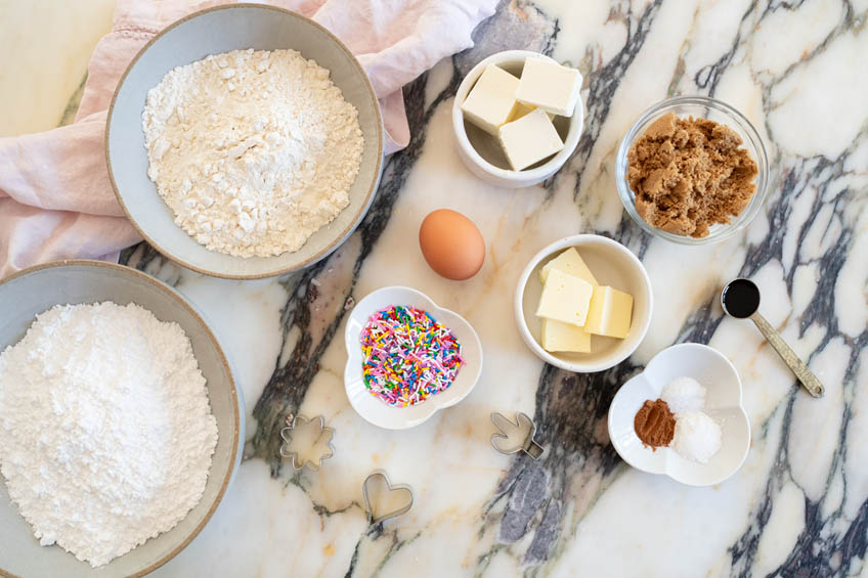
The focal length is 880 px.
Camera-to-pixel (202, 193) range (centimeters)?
61.9 centimeters
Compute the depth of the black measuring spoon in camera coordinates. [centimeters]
67.9 centimeters
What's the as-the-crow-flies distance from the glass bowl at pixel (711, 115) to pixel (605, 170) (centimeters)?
9.4 centimeters
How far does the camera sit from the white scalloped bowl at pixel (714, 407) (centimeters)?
67.5 centimeters
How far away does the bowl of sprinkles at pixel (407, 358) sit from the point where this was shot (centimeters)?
64.6 centimeters
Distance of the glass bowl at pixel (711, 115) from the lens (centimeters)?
68.6 centimeters
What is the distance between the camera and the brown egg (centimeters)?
63.0 centimeters
